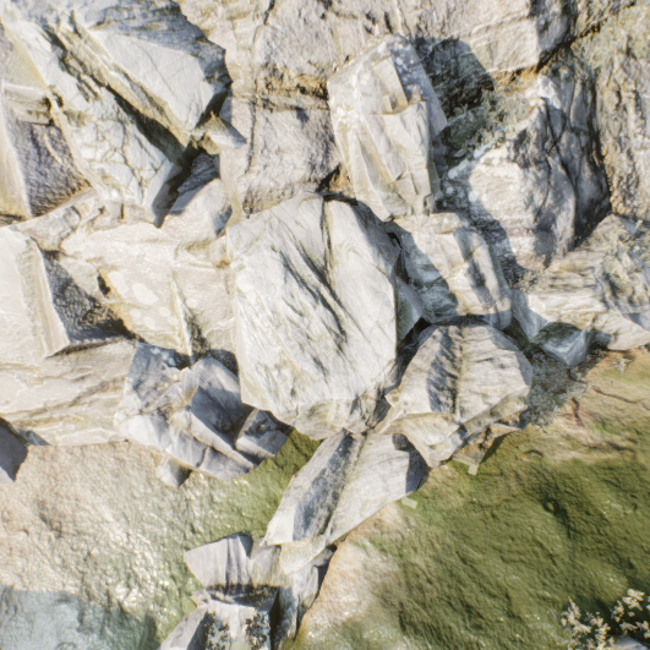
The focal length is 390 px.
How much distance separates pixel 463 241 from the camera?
1059cm

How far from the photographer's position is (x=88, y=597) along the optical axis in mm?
11336

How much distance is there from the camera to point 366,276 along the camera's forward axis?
34.0ft

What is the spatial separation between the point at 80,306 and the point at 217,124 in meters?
6.84

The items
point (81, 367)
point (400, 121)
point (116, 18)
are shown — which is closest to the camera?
point (400, 121)

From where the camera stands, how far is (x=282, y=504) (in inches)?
437

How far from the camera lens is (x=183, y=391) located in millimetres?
12014

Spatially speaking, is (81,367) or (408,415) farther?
(81,367)

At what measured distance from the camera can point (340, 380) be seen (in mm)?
10556

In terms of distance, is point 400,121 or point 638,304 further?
point 638,304

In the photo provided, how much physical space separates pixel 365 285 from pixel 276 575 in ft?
27.5

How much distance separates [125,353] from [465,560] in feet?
37.0

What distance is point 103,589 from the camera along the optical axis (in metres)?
11.4

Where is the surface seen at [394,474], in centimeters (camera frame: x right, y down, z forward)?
(192, 412, 1069)

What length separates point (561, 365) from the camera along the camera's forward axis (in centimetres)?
1102

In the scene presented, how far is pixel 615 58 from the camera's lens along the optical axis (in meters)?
10.8

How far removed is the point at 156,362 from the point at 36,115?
7.68 metres

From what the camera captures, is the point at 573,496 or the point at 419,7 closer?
the point at 573,496

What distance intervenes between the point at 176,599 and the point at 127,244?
10375mm

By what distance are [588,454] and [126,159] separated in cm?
1419

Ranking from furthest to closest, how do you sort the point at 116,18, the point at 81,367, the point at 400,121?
the point at 81,367, the point at 116,18, the point at 400,121

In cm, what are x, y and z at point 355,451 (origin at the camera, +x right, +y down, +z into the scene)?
(92, 378, 1164)

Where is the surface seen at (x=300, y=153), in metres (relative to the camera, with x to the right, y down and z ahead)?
(-0.66, -4.63, 10.71)
